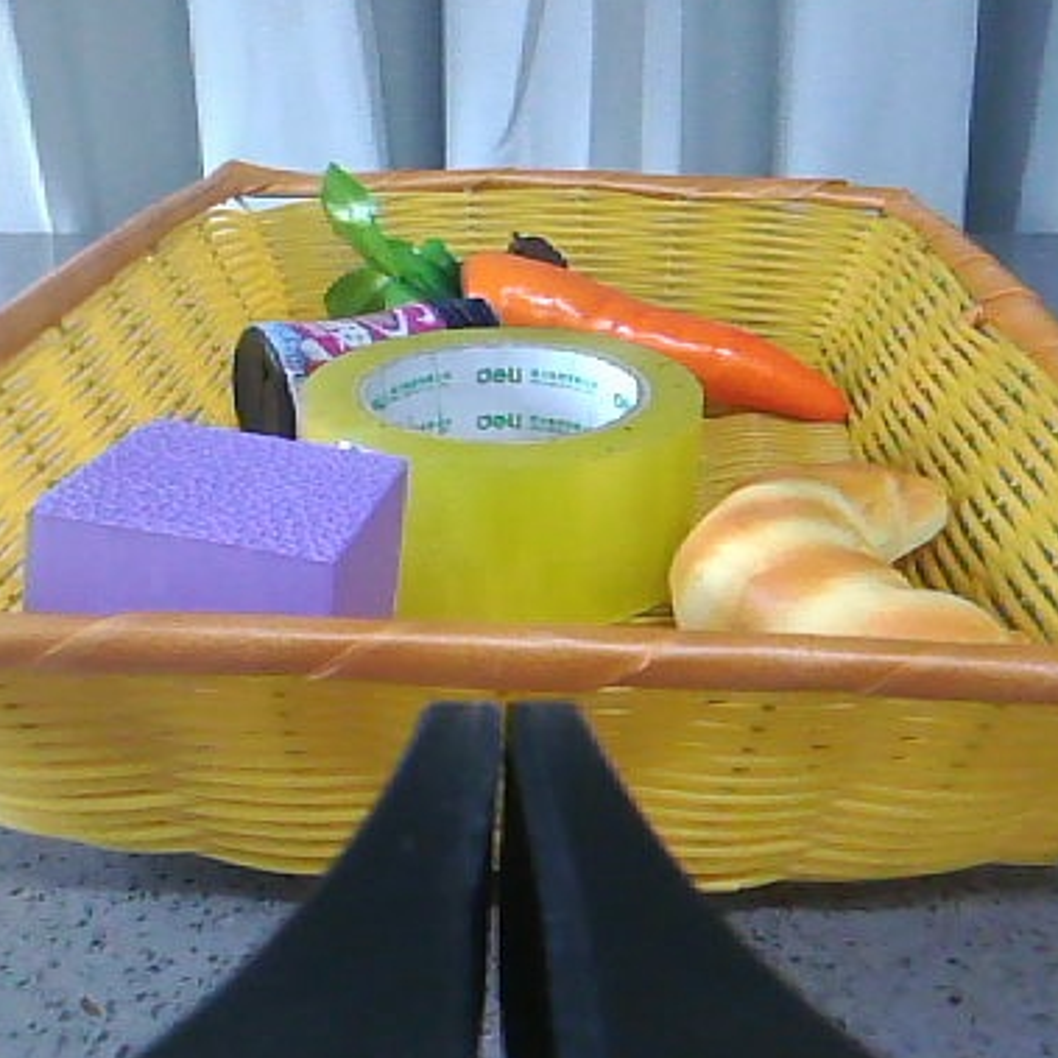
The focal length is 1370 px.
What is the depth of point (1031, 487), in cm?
33.8
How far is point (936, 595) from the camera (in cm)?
29.2
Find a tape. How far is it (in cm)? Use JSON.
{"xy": [548, 445], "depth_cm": 33.7}
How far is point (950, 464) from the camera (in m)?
0.386
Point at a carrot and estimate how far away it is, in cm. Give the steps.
Pixel: (746, 372)
Edge pixels: (465, 265), (846, 411)
Size in pixels = √((846 − 465)² + (411 − 265)²) = 408 px
Physical size ≈ 14.1 cm
Distance from the camera = focal length × physical size ÷ size in pixels = 1370 × 14.1 ÷ 408 = 47.3 cm
